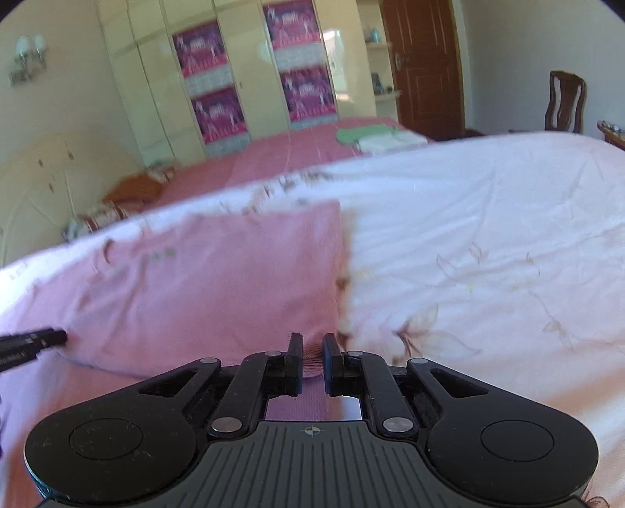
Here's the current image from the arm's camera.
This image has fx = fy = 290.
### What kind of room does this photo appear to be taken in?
A bedroom

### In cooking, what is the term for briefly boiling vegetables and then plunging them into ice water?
Blanching

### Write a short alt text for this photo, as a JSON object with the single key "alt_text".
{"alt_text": "A black gripper in front of a pink garment laid out in a room with cream cupboards and a brown door."}

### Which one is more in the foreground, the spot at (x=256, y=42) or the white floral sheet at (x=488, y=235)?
the white floral sheet at (x=488, y=235)

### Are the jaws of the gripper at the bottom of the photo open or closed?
Nearly closed, with a narrow gap

